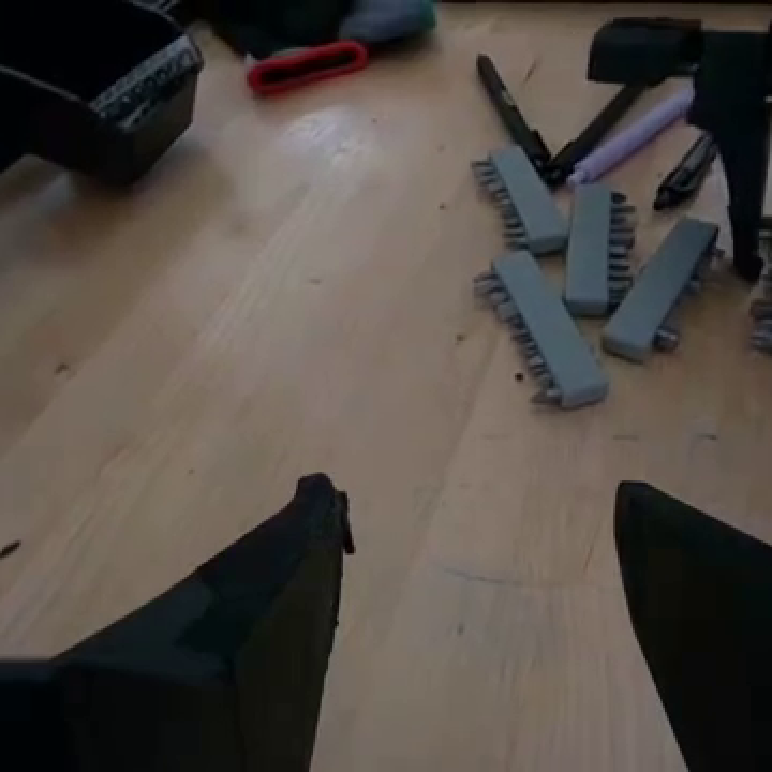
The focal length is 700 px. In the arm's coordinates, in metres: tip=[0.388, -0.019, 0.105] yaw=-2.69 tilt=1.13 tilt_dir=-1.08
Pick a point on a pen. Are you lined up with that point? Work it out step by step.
Pen: pixel (590, 129)
Where the gripper would land if it went straight down: (479, 738)
Error right in the image ~ 0.077 m
Error up in the image ~ 0.294 m
Image right, in the arm's axes = (cos(yaw), sin(yaw)) = (cos(-2.69), sin(-2.69)) = (-0.900, -0.436)
Image up, in the arm's axes = (-sin(yaw), cos(yaw)) = (0.436, -0.900)
Move = error right * image right + error up * image up = 0.077 * (-0.900, -0.436) + 0.294 * (0.436, -0.900) = (0.059, -0.298) m
Target = tip + move = (0.388, -0.019) + (0.059, -0.298) = (0.447, -0.317) m
Distance to move = sqrt(0.059**2 + (-0.298)**2) = 0.304 m
Lined up (within 0.02 m)? 0.304 >= 0.02, so no
